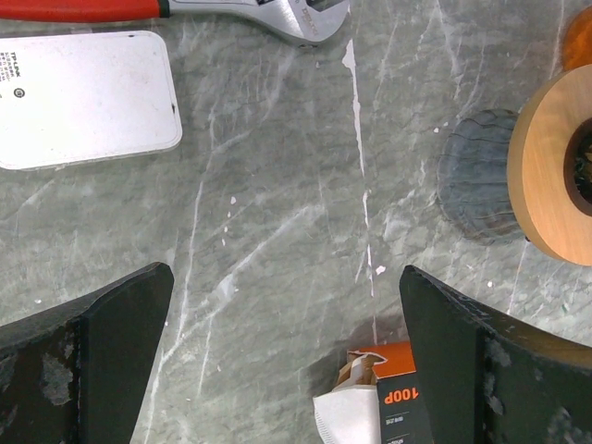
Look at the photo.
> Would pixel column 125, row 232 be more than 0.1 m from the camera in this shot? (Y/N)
Y.
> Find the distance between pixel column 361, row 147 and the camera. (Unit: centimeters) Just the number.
30.5
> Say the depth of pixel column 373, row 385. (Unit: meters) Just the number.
0.281
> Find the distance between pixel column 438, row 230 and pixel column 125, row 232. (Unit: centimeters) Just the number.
24.1
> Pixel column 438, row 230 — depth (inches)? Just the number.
13.0
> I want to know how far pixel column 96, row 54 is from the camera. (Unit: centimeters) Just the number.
22.8
